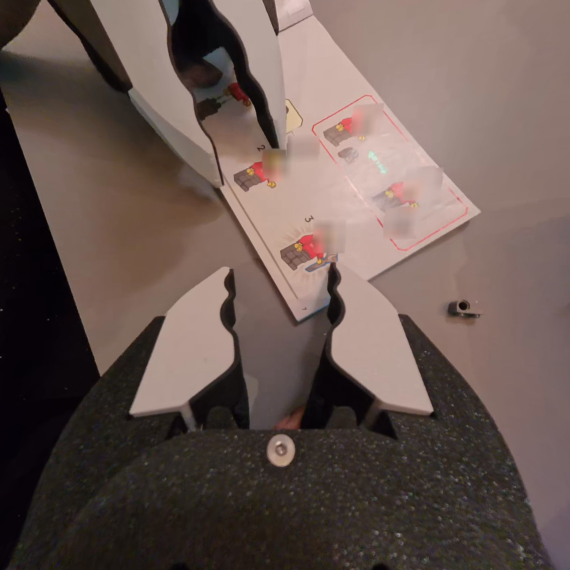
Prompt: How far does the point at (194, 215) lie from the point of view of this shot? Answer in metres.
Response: 0.159 metres.

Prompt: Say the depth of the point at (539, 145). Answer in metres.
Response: 0.156 metres.

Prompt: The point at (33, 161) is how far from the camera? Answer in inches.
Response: 6.8 inches.

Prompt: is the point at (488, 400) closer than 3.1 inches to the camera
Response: No.

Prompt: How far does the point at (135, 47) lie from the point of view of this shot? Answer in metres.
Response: 0.104 metres.

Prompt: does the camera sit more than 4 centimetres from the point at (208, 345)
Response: Yes.

